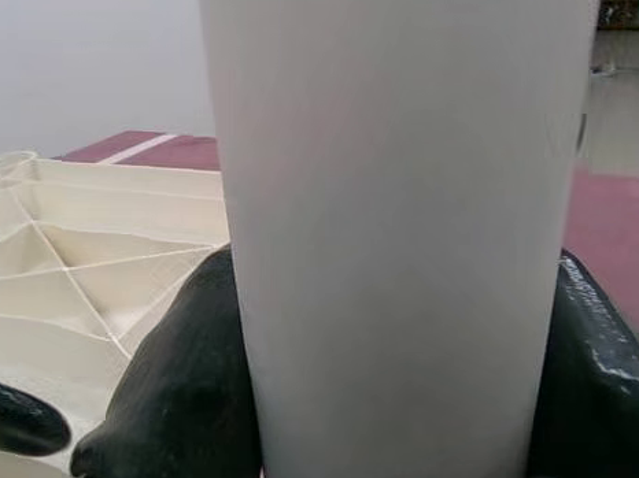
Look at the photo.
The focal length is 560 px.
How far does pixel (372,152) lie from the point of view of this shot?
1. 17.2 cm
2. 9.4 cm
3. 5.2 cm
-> 3
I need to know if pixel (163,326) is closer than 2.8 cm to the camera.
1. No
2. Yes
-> 1
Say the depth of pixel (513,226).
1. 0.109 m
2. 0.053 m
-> 2
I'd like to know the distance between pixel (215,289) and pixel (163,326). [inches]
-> 0.3 in.
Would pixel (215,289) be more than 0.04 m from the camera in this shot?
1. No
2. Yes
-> 2
